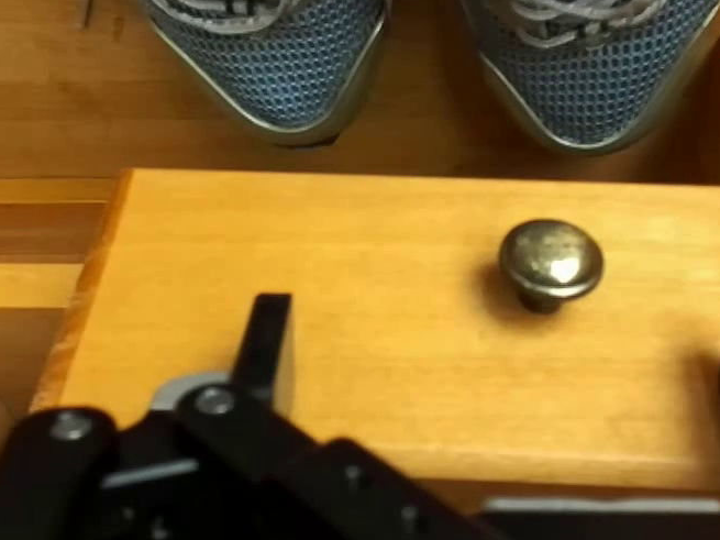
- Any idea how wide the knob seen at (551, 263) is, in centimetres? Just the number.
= 1.9
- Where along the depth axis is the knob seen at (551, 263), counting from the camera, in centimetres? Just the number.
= 16.0
